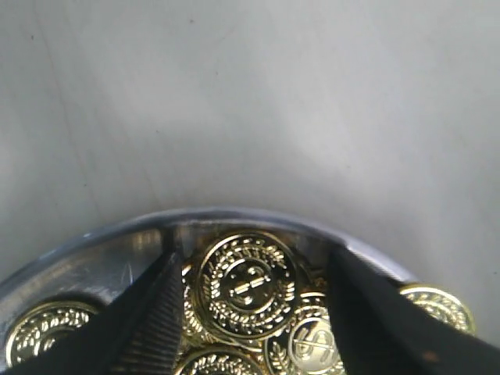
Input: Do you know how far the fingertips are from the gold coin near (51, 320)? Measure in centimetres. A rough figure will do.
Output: That's about 6 centimetres.
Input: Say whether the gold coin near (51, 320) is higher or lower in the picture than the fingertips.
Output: In the picture, the gold coin near (51, 320) appears lower than the fingertips.
